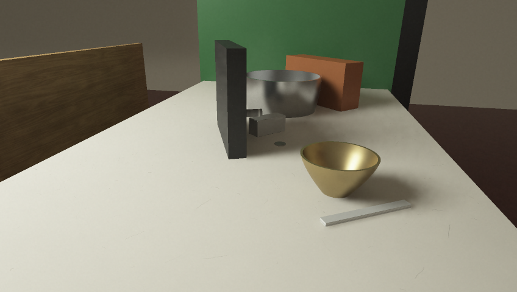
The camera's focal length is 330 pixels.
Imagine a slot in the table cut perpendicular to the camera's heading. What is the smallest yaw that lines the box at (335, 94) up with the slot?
54°
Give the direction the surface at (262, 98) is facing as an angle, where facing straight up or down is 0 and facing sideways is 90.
83°
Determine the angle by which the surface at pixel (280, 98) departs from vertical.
6°
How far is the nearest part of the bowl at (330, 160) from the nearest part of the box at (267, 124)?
7.3 inches
